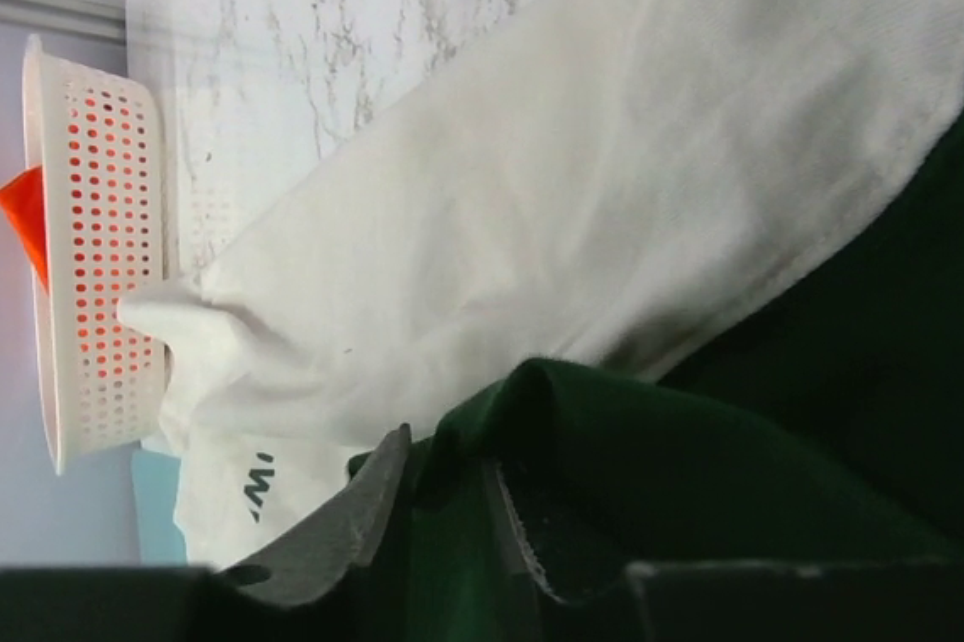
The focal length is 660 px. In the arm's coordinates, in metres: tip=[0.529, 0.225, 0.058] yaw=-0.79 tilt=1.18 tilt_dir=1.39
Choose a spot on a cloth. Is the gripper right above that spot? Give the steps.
Cloth: at (629, 166)
Spot straight below the gripper: (573, 432)
Error right in the image ≈ 0.023 m
Error up in the image ≈ 0.063 m
Image right, in the arm's axes = (cos(yaw), sin(yaw)) = (cos(-0.79), sin(-0.79)) = (0.704, -0.710)
Image up, in the arm's axes = (-sin(yaw), cos(yaw)) = (0.710, 0.704)
Move = error right * image right + error up * image up = 0.023 * (0.704, -0.710) + 0.063 * (0.710, 0.704) = (0.061, 0.028) m
New position = tip + move = (0.529, 0.225) + (0.061, 0.028) = (0.590, 0.253) m
Distance to move = sqrt(0.061^2 + 0.028^2) = 0.067 m
Lined up (within 0.02 m)? 0.067 >= 0.02, so no
